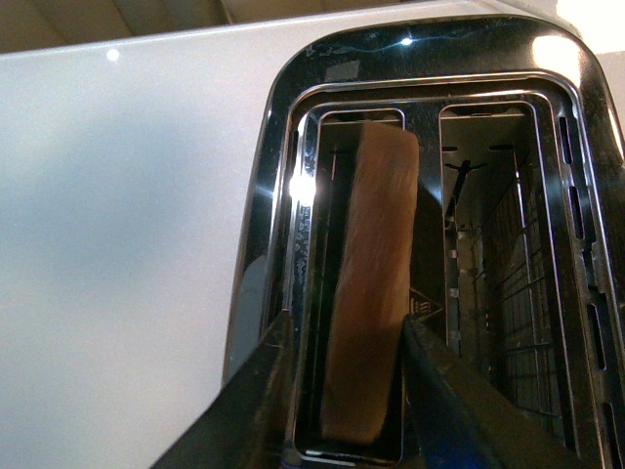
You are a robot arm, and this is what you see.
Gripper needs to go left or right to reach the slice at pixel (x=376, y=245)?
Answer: Right.
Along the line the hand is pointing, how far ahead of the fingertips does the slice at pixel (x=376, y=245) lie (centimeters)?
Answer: Approx. 2.6 cm.
